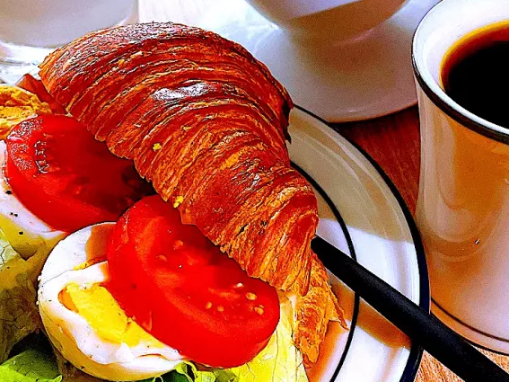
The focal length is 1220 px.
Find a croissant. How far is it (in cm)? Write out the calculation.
Position in the image: (199, 138)
Edges: (94, 33), (331, 306)
Apparent span = sqrt((331 - 94)**2 + (306 - 33)**2) = 362 px
True span ~ 10.7 cm
Depth = focal length * true span / apparent span = 1220 * 10.7 / 362 = 36.1 cm
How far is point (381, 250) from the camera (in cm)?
37.6
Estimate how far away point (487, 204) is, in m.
0.347
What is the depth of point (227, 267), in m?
0.353
